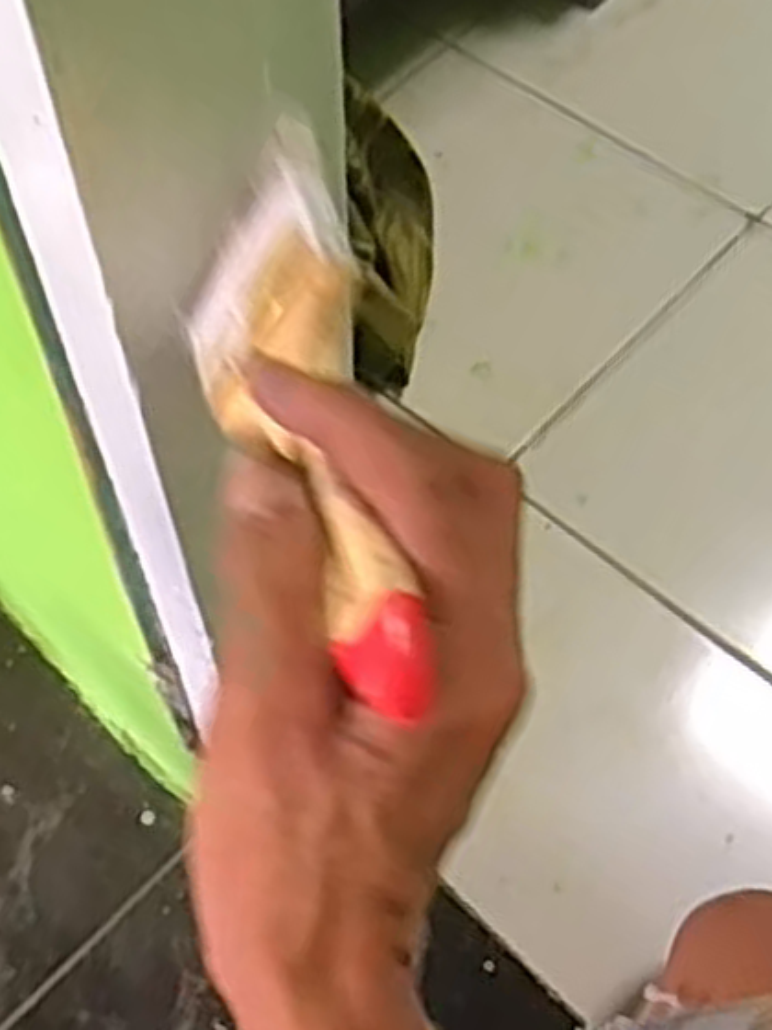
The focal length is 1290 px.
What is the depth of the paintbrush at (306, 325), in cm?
30.6
